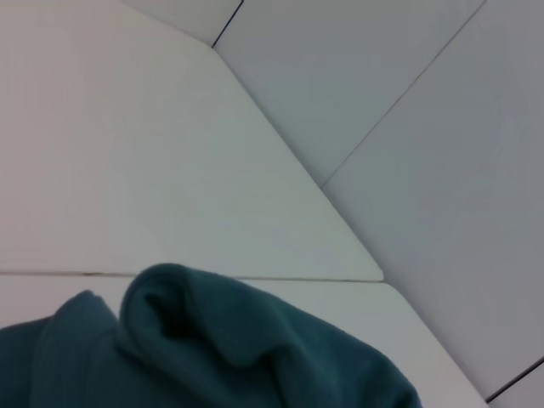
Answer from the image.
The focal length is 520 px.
(1) Along the viewing direction, how far away is the spot at 45,144?
Solution: 458 mm
(2) What depth would a depth sensor at the camera report for the spot at 229,247?
Solution: 523 mm
(3) Which one is closer to the lens, the spot at 27,246 or the spot at 104,65, in this image?
Solution: the spot at 27,246
(4) From the camera's point of view, is the spot at 405,338 or the spot at 192,110 farther away?
Solution: the spot at 192,110
(5) Distance from the spot at 27,246 to the spot at 192,110?
Solution: 414 mm
(6) Distance from the spot at 45,144 to the spot at 104,65?
Solution: 233 mm
(7) Let me know the depth of the spot at 487,382.
Solution: 659 mm
